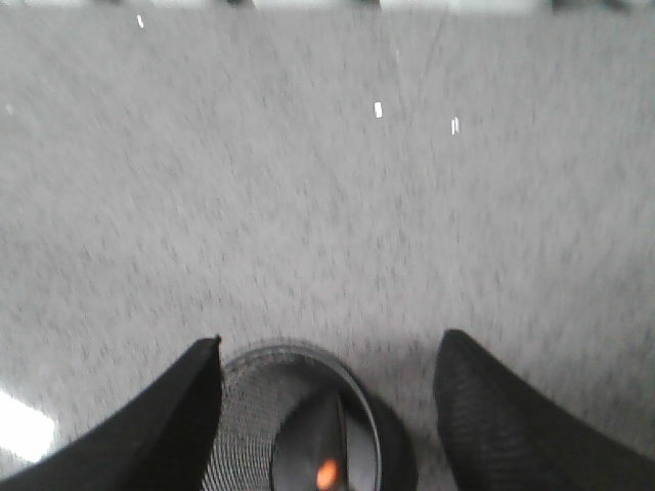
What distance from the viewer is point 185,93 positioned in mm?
439

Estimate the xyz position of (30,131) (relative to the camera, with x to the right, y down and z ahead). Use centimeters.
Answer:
(-28.8, -9.9, 48.4)

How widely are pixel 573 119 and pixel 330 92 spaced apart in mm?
173

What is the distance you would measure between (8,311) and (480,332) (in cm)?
35.0

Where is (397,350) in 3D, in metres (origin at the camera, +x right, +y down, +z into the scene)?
(0.038, 0.066, 0.288)

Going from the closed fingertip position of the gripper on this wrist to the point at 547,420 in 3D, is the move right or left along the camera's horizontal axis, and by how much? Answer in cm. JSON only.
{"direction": "right", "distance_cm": 3.2}

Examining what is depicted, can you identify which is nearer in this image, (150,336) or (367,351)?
(367,351)

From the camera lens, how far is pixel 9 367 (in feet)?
1.20

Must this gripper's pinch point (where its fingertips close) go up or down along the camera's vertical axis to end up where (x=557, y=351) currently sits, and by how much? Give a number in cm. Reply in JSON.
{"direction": "down", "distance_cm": 2.9}

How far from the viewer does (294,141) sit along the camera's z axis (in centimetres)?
37.8

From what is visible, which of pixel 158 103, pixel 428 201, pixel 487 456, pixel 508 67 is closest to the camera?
pixel 487 456

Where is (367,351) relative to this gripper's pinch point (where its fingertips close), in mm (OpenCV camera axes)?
(21, 36, 175)

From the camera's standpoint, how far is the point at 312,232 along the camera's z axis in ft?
1.11

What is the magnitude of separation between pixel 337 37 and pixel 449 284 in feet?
0.76

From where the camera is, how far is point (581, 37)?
34.2 centimetres

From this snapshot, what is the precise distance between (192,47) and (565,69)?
0.32 m

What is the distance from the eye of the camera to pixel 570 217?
0.29 metres

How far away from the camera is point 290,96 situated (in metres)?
0.40

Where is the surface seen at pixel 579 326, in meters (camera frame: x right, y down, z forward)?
(0.131, 0.049, 0.267)

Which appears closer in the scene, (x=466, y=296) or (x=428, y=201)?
(x=466, y=296)

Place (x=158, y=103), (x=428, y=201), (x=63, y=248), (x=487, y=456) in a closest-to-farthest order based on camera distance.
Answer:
(x=487, y=456), (x=428, y=201), (x=63, y=248), (x=158, y=103)

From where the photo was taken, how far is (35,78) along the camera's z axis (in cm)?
52.1

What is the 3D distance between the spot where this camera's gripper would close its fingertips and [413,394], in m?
0.17

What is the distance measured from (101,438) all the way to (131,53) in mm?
488

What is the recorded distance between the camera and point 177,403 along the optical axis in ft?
0.28

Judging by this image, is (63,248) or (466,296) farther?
(63,248)

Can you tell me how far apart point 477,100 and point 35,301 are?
359 millimetres
